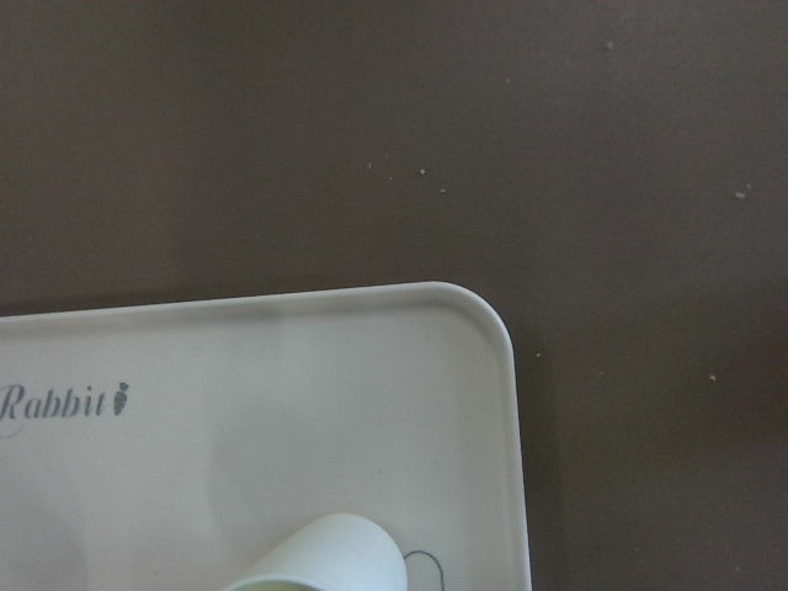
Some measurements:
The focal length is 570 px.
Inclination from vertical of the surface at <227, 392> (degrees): 90°
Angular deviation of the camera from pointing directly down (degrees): 10°
